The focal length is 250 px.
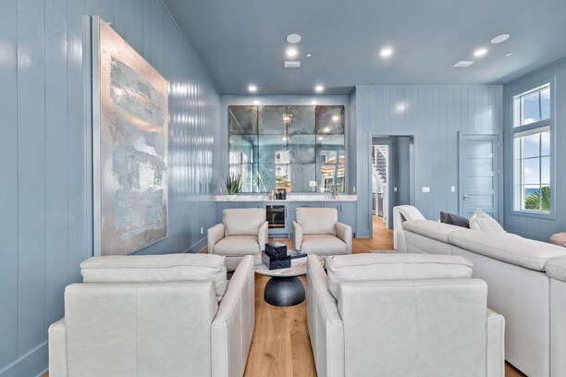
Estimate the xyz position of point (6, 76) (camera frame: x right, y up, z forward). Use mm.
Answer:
(-1389, 563, 1266)

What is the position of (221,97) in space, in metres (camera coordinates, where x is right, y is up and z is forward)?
(-1.39, 2.06, 5.74)

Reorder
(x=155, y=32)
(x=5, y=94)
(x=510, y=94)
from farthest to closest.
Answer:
(x=510, y=94) → (x=155, y=32) → (x=5, y=94)

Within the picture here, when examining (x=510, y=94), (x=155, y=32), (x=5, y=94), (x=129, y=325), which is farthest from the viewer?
(x=510, y=94)

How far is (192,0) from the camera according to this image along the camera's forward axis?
2.80 m

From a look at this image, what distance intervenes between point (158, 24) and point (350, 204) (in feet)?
14.4

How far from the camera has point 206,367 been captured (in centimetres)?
106

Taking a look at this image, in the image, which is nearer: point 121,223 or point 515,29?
point 121,223

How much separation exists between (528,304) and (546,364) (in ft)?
0.93

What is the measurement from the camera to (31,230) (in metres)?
1.38

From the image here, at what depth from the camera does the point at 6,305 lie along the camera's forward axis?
4.13 ft

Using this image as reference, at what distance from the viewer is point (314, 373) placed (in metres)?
1.48

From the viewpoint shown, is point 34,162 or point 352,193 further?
point 352,193

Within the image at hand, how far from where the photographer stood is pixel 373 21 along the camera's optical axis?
3197mm

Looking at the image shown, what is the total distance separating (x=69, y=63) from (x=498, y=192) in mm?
7002

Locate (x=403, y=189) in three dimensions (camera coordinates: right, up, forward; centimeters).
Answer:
(296, -3, 623)

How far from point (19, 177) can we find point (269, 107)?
4942 millimetres

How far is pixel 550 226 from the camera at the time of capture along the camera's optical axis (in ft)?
14.5

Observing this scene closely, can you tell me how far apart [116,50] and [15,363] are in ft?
6.89

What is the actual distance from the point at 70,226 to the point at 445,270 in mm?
2173

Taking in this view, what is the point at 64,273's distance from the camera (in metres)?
1.58

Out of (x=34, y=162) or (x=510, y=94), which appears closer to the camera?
(x=34, y=162)

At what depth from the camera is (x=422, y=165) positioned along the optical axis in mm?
5323
